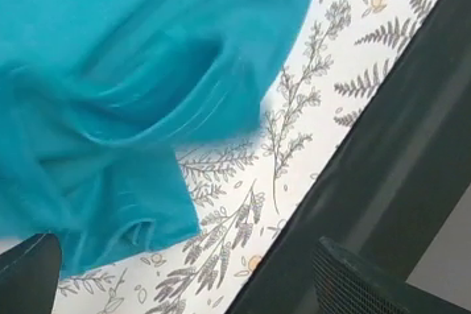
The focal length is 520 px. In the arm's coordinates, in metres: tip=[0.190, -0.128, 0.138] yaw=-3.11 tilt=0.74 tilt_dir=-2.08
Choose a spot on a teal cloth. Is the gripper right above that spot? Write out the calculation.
Teal cloth: pixel (81, 21)
Where the gripper would land: (82, 165)
Gap right in the picture ~ 0.003 m
Gap up in the picture ~ 0.067 m
Picture right, in the arm's axes = (cos(yaw), sin(yaw)) = (cos(-3.11), sin(-3.11)) = (-1.000, -0.032)
Picture up, in the arm's axes = (-sin(yaw), cos(yaw)) = (0.032, -1.000)
Move = gap right * picture right + gap up * picture up = 0.003 * (-1.000, -0.032) + 0.067 * (0.032, -1.000) = (-0.001, -0.067) m
New position = tip + move = (0.190, -0.128) + (-0.001, -0.067) = (0.189, -0.195) m
Distance to move = sqrt((-0.001)**2 + (-0.067)**2) = 0.067 m
Lined up (within 0.02 m)? 0.067 >= 0.02, so no
